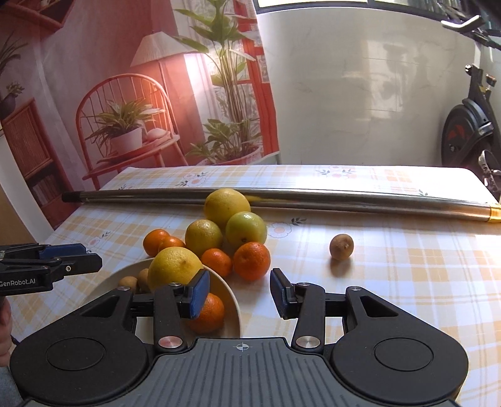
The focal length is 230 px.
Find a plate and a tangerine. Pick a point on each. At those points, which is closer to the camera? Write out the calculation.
Plate: pixel (232, 328), depth ≈ 18.2 cm
Tangerine: pixel (251, 259), depth ≈ 22.7 cm
Compare the depths: 18.2 < 22.7
Closer to the camera: plate
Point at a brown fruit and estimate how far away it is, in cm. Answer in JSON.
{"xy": [341, 245], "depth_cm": 22.5}
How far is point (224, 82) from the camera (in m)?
0.911
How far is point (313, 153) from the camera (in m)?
1.347
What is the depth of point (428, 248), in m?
0.210
